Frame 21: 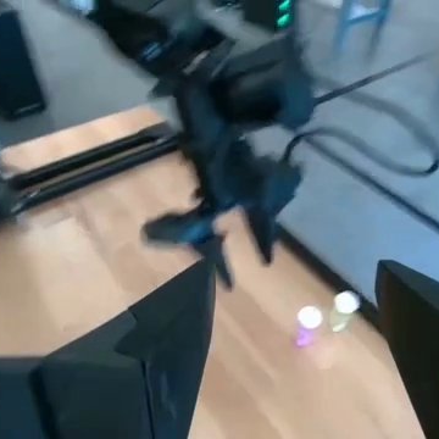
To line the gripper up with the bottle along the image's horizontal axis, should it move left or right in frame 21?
Right
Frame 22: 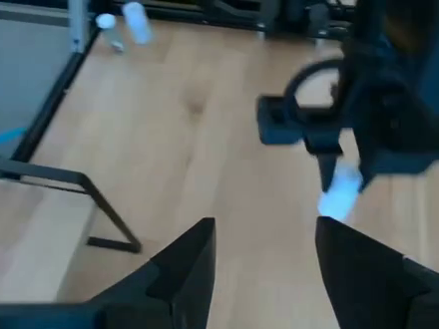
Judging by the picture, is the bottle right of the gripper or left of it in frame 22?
Right
